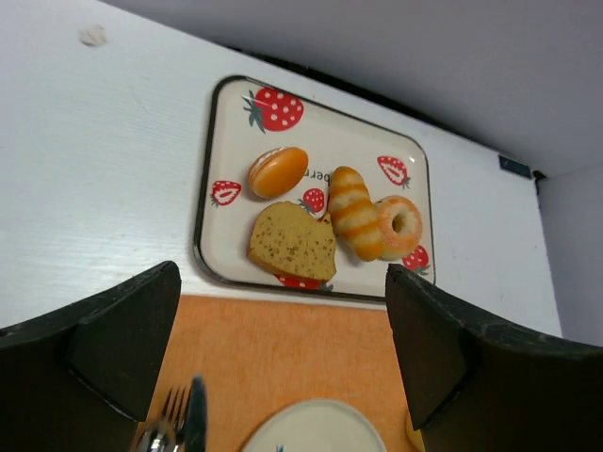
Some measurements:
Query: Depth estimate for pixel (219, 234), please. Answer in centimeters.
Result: around 41.7 cm
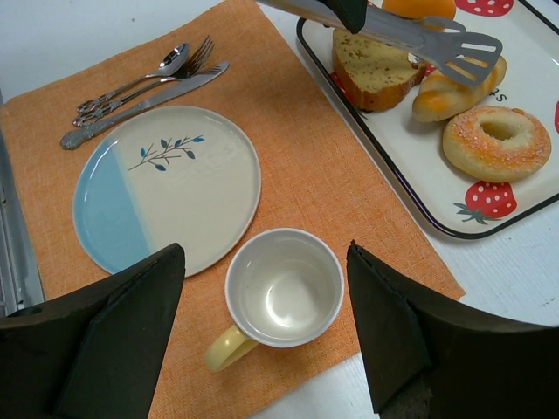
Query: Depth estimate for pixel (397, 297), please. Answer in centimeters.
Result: around 9.0 cm
